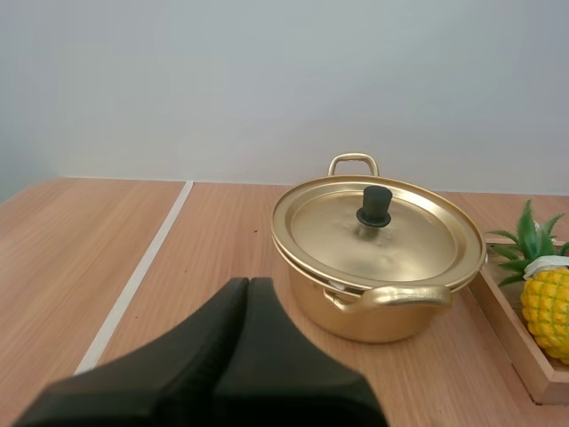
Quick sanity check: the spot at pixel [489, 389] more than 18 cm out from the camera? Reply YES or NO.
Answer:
YES
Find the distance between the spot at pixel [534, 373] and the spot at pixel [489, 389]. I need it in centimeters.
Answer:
approximately 3.2 cm
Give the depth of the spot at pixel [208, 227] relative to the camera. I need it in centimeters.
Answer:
approximately 40.3 cm
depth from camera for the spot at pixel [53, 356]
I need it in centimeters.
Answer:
approximately 25.2 cm
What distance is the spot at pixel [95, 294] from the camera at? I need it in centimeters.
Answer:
approximately 30.5 cm
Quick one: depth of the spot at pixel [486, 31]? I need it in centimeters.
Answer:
approximately 38.7 cm
